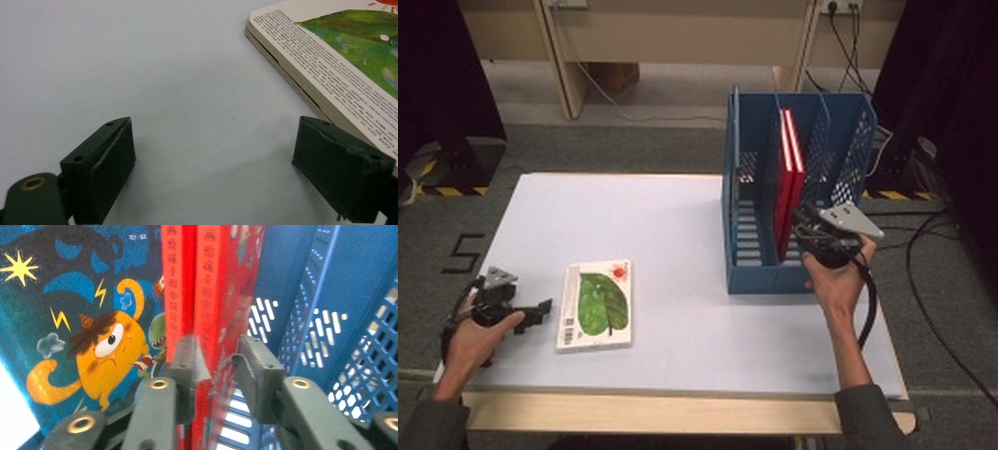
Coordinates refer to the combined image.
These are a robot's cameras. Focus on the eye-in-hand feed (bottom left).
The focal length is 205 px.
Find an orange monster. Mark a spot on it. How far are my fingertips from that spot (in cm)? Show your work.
Where the fingertips would meet: pixel (214, 349), depth ~ 11.2 cm
Orange monster: pixel (80, 333), depth ~ 14.8 cm
Forward = object depth - fingertip depth = 14.8 - 11.2 = 3.6 cm
Right of the fingertips ~ -9.5 cm
Down from the fingertips ~ -1.0 cm
Distance = sqrt(forward**2 + right**2 + down**2) = sqrt(3.6**2 + (-9.5)**2 + (-1.0)**2) = 10.2 cm
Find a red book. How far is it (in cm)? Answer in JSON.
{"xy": [220, 295], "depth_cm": 8.3}
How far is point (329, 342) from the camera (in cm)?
26.7
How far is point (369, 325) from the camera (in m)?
0.224
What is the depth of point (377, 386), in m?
0.189
